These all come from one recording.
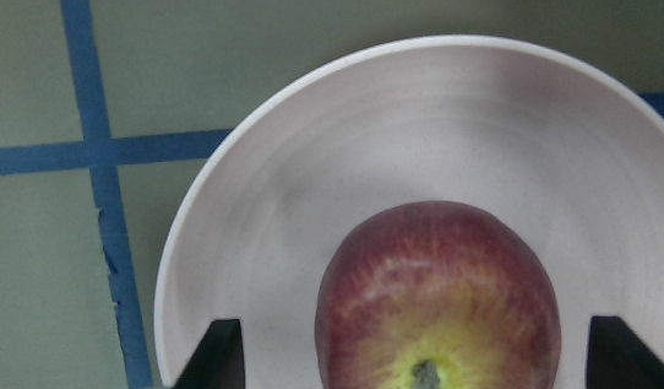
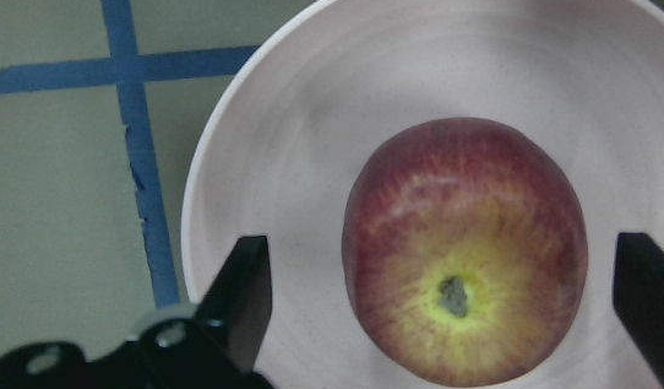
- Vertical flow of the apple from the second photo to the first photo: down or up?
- down
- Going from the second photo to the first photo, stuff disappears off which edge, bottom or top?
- bottom
